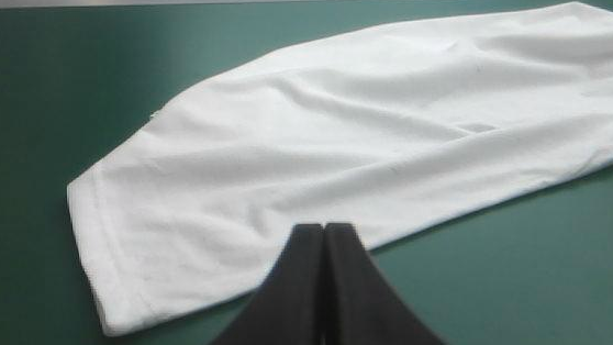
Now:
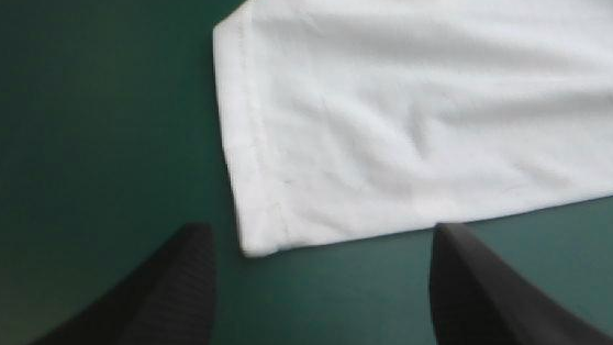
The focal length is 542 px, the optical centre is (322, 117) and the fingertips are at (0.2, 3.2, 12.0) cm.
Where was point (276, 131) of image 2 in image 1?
[133, 246]
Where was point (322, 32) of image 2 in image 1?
[165, 171]
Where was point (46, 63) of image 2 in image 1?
out of view
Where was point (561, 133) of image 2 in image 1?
[369, 202]
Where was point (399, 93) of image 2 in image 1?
[237, 200]
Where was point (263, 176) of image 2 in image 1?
[122, 277]
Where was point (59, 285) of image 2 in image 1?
out of view
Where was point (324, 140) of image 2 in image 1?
[177, 244]
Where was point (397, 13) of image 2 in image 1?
[224, 147]
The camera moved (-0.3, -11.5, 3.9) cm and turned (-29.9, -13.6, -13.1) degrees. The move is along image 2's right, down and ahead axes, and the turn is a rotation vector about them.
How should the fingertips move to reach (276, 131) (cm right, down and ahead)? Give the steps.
Match in image 1: (133, 246)
Lens distortion: small
With the camera's turn undone = (133, 246) rotated by (29.9, 13.6, 13.1) degrees = (276, -73)
Shift in y = -73 − 131 = -204 px
Pixels from centre = -73 − 117 = -190 px
Depth = (focal length × move down − pixels from centre × move ahead) / shift = (542 × (-11.5) − (-190) × 3.9) / (-204) = (-6233 − (-741)) / (-204) = -5492 / (-204) = 26.9 cm
Right of the camera = (x − centre x) × depth / focal length = (276 − 322) × 26.9 / 542 = -2.3 cm
Down from the camera = (y − centre y) × depth / focal length = (131 − 117) × 26.9 / 542 = 0.7 cm
Offset = (right, down, depth) − fingertips = (-2.3, 0.7, 26.9) − (0.2, 3.2, 12.0) = (-2.5, -2.5, 14.9) cm
Would the fingertips close on that exact spot? no
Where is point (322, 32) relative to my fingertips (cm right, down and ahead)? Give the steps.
Match in image 1: (165, 171)
Lens distortion: small
With the camera's turn undone = (165, 171) rotated by (29.9, 13.6, 13.1) degrees = (317, -147)
Shift in y = -147 − 32 = -179 px
Pixels from centre = -147 − 117 = -264 px
Depth = (focal length × move down − pixels from centre × move ahead) / shift = (542 × (-11.5) − (-264) × 3.9) / (-179) = (-6233 − (-1029.6)) / (-179) = -5203.4 / (-179) = 29.1 cm
Right of the camera = (x − centre x) × depth / focal length = (322 − 322) × 29.1 / 542 = 0.0 cm
Down from the camera = (y − centre y) × depth / focal length = (32 − 117) × 29.1 / 542 = -4.6 cm
Offset = (right, down, depth) − fingertips = (0.0, -4.6, 29.1) − (0.2, 3.2, 12.0) = (-0.2, -7.8, 17.1) cm
Would the fingertips close on that exact spot? no
